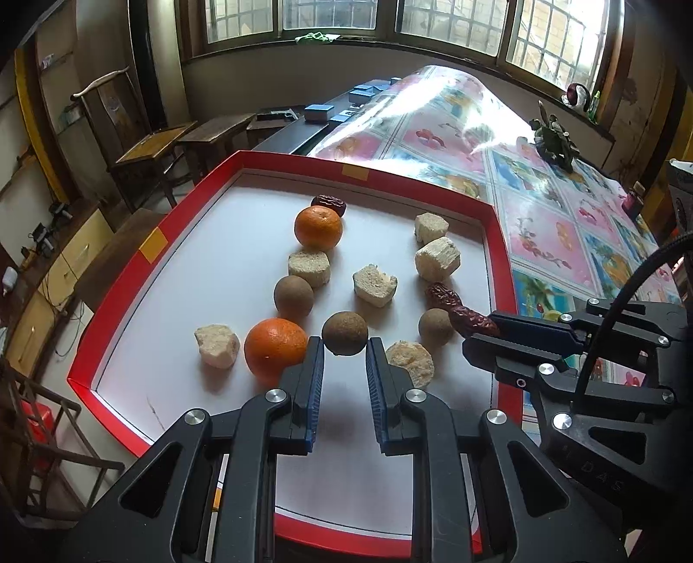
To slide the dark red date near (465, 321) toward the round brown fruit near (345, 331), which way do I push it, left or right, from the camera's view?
left
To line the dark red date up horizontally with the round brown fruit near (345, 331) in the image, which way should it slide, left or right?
left
